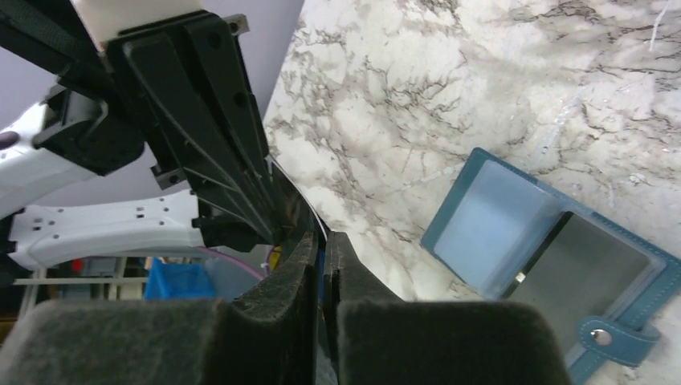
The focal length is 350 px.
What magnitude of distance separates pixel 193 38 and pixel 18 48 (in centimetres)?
13.8

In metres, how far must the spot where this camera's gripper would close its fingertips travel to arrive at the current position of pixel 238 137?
0.08

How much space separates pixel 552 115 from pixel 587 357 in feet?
0.56

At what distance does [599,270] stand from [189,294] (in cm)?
76.8

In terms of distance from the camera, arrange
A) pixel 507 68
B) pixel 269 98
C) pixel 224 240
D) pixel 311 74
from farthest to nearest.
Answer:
pixel 269 98, pixel 311 74, pixel 224 240, pixel 507 68

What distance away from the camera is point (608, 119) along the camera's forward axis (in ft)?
0.76

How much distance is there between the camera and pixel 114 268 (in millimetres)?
2258

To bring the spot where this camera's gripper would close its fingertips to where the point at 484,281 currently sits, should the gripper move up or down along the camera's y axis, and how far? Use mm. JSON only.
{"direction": "down", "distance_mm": 51}

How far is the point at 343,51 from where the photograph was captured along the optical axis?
496 millimetres

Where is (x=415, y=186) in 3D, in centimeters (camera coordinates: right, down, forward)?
(7.5, -0.9, 36.1)

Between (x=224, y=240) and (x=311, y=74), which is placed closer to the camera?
(x=224, y=240)

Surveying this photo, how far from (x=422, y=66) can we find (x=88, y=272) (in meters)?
2.58

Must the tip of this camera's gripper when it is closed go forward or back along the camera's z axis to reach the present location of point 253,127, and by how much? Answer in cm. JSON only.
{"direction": "forward", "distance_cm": 4.7}

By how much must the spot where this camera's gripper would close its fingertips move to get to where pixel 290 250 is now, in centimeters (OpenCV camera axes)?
(-7.5, 6.8, 39.0)

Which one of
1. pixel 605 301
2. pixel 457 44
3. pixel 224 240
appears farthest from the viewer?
pixel 224 240

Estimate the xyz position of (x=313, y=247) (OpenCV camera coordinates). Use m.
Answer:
(-0.010, 0.018, 0.119)

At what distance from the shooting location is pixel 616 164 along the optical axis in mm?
226

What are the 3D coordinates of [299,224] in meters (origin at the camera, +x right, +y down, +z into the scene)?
(-0.064, 0.044, 0.518)

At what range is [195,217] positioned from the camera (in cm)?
42.8

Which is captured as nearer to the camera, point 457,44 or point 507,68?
point 507,68

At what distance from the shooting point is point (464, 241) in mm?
293

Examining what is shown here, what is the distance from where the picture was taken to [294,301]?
7.4 centimetres

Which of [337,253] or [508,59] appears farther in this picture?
[508,59]

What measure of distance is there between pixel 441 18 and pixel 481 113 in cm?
12.3

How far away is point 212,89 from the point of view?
7.29 inches

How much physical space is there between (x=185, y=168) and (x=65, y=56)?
0.373 ft

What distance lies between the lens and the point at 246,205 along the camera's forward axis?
198 mm
